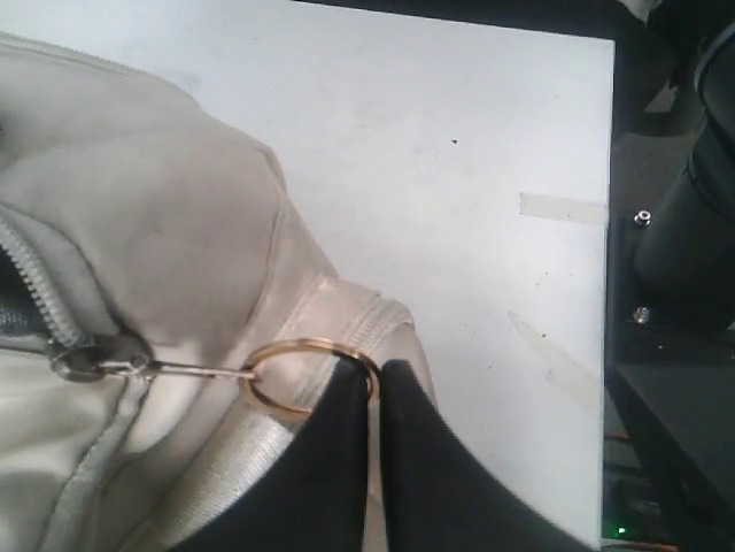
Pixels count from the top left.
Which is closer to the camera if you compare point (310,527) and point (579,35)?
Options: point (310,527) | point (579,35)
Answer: point (310,527)
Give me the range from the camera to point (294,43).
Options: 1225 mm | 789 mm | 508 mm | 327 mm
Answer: 508 mm
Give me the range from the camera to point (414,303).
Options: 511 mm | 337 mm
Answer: 337 mm
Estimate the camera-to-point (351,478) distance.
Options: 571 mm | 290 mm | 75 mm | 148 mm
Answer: 75 mm
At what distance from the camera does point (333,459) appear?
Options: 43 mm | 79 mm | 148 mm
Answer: 79 mm
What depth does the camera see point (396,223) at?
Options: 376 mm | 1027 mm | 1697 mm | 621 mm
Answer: 376 mm
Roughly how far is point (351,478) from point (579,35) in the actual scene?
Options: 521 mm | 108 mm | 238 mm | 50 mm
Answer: 521 mm
